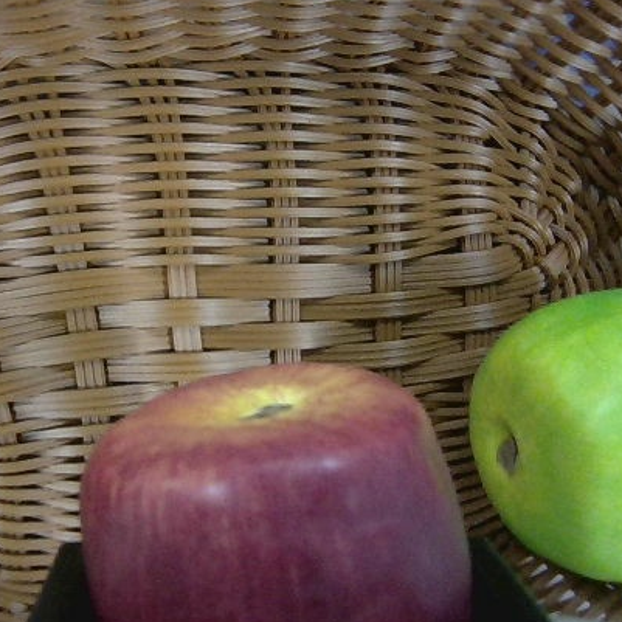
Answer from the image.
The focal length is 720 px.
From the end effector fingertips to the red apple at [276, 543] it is 39 mm.
